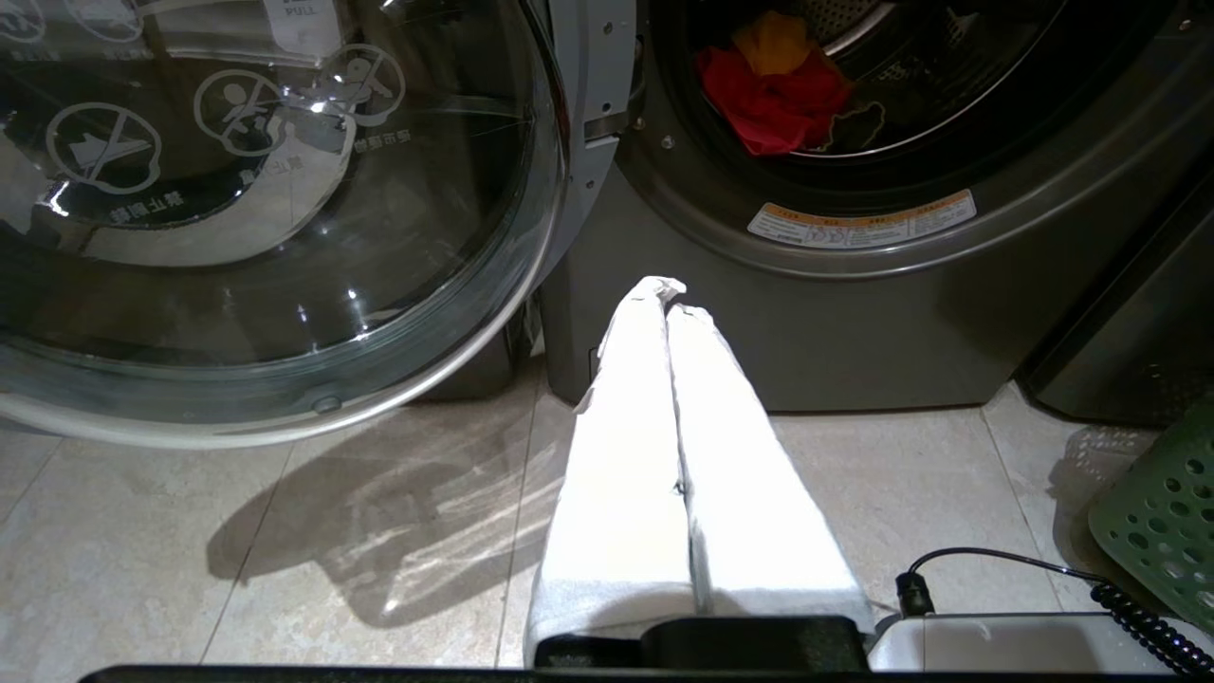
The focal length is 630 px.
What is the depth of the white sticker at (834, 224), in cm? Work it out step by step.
Actual size ≈ 23.5 cm
Edges: (748, 230), (975, 215)
Size in pixels = √((975 − 748)² + (230 − 215)²) = 227 px
Distance = focal length × actual size / size in pixels = 630 × 23.5 / 227 = 65.2 cm
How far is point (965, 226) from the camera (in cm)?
65.0
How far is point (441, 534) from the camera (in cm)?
77.8
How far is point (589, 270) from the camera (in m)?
0.680
